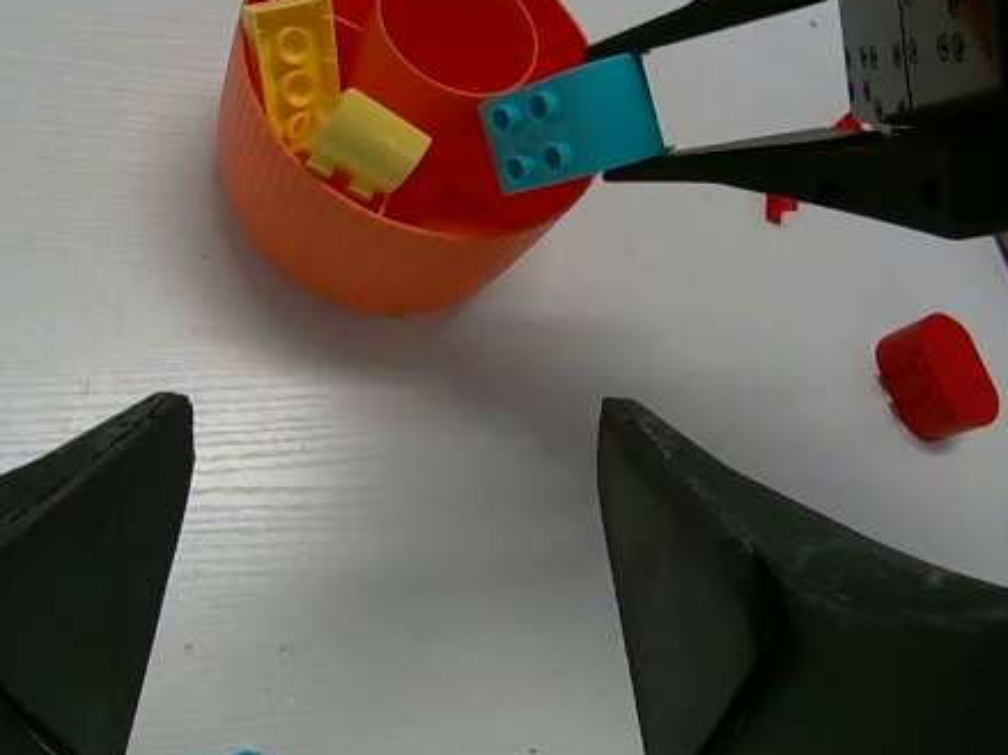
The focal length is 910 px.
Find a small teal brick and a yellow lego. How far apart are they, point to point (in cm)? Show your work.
Small teal brick: pixel (586, 120), depth ≈ 27.0 cm
Yellow lego: pixel (361, 141), depth ≈ 29.0 cm
Offset in the image plane ≈ 6.9 cm
Depth offset = 29.0 - 27.0 = 2.0 cm
Distance = √(offset in the image plane² + depth offset²) = √(6.9² + 2.0²) = 7.2 cm
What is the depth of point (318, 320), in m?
0.39
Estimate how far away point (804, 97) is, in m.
0.56
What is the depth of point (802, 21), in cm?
58.9
